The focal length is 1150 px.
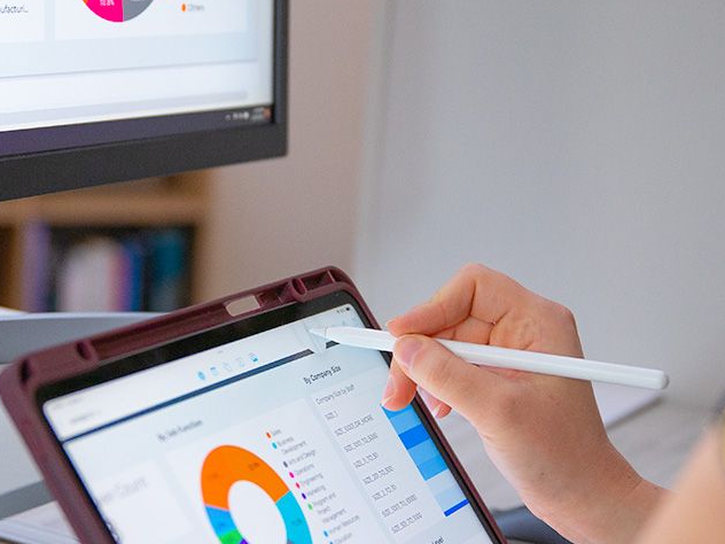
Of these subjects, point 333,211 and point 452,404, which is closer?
point 452,404

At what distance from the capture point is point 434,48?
3.86 ft

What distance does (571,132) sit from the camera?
111cm

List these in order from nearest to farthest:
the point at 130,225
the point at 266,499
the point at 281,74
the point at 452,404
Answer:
the point at 266,499 < the point at 452,404 < the point at 281,74 < the point at 130,225

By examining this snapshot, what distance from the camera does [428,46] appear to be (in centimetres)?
118

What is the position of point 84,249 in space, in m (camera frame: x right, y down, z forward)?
(-0.52, -0.04, 2.13)

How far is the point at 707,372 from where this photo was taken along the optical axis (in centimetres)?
108

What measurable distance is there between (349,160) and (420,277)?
4.12 ft

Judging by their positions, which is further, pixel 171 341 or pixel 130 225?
pixel 130 225

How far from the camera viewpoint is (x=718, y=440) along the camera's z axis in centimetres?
35

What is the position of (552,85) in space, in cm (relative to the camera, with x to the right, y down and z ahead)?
(18, -18, 111)

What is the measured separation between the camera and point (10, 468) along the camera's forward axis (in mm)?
476

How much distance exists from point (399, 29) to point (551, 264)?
292 mm

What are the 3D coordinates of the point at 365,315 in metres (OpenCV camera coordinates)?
(0.00, 0.02, 0.57)

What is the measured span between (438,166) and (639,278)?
9.2 inches

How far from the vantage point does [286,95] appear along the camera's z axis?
30.1 inches

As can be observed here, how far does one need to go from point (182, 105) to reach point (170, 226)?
1601 mm

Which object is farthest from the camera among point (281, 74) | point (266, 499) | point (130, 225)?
point (130, 225)

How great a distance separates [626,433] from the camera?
0.96m

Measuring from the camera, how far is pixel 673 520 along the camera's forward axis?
0.35 metres

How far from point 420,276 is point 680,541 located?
892 mm

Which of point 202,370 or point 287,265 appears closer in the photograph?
point 202,370

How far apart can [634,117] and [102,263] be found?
1.31 metres
